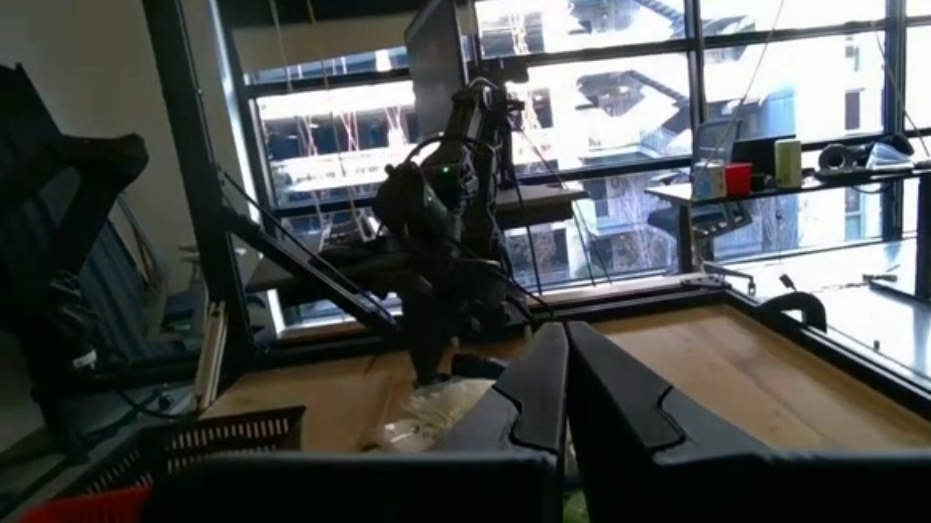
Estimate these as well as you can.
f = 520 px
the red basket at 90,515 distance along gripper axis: 17.8 cm
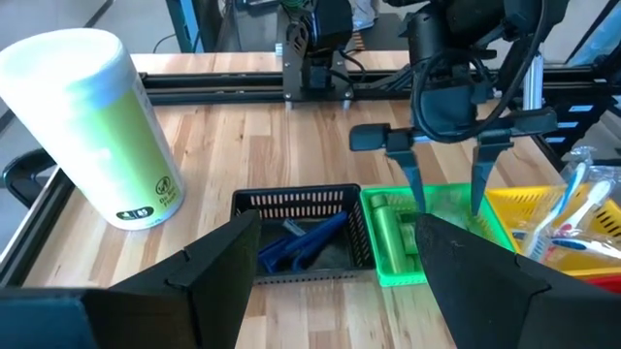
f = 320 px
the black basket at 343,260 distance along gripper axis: 23.1 cm
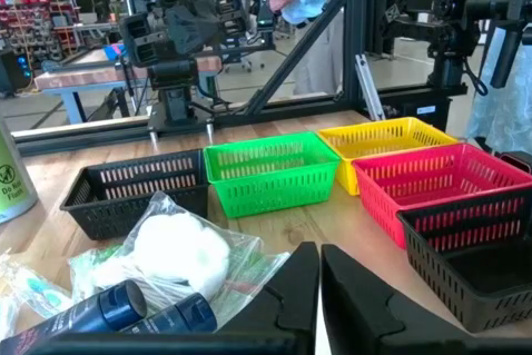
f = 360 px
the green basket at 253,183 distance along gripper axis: 29.0 cm
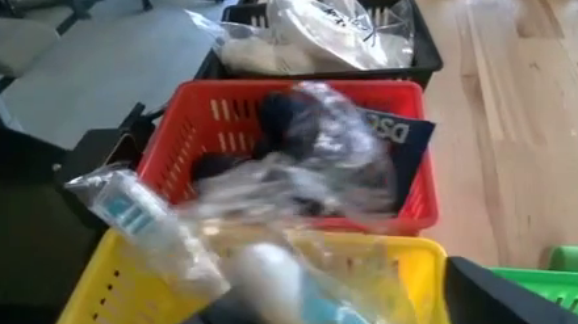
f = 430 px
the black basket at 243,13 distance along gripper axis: 26.8 cm
